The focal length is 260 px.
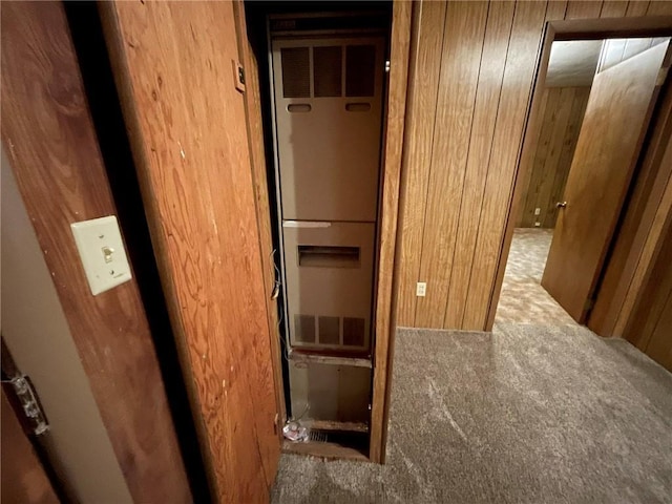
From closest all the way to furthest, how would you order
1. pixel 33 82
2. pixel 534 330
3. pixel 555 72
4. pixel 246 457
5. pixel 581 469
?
pixel 33 82 < pixel 246 457 < pixel 581 469 < pixel 534 330 < pixel 555 72

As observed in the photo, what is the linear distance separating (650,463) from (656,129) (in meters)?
1.92

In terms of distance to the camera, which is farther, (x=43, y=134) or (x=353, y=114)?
(x=353, y=114)

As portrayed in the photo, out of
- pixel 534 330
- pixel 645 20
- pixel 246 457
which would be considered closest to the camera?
pixel 246 457

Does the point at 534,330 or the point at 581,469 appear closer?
the point at 581,469

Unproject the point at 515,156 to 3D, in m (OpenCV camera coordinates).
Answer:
(1.18, -0.63, 1.75)

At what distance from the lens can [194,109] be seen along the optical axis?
550 mm

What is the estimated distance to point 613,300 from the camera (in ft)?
6.57

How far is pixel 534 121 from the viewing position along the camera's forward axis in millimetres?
1665

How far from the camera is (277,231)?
44.3 inches

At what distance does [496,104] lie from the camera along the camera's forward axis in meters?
1.68

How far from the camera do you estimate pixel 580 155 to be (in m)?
2.35

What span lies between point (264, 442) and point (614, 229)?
265cm

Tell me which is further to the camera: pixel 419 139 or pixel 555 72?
pixel 555 72

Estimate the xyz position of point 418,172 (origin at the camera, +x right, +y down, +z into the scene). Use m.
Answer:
(0.58, -0.56, 1.88)

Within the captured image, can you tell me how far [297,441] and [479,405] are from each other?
1.05 metres

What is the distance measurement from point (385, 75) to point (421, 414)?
1.67 metres

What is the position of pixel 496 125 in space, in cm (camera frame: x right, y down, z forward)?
(103, -82, 171)

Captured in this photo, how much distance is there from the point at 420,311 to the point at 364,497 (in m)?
1.36

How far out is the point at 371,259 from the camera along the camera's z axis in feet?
3.56

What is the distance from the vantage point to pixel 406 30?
0.69 m

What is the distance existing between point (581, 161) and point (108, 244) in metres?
3.24

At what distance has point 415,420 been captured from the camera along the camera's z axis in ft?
4.82
